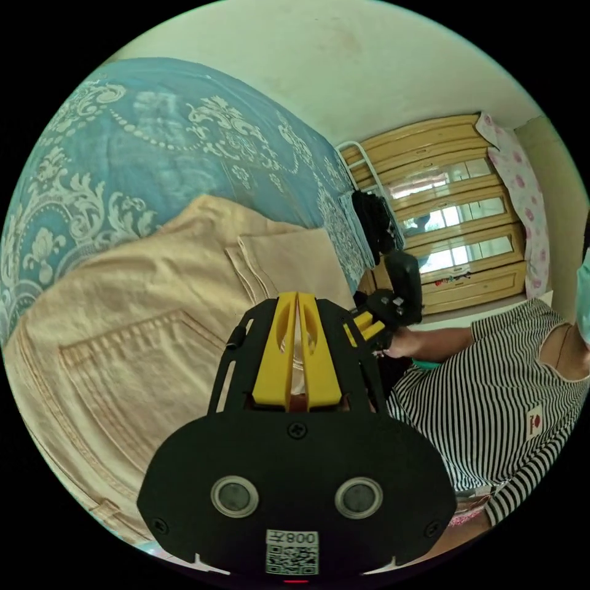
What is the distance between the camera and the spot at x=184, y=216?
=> 25.0 cm
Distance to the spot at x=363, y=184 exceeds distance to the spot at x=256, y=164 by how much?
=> 134.8 cm
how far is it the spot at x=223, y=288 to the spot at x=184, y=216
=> 15.6 cm
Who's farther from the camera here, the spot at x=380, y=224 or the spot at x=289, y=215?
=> the spot at x=380, y=224
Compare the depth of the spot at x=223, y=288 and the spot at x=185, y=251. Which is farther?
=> the spot at x=223, y=288
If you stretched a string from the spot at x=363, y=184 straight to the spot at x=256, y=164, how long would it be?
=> 194.5 cm
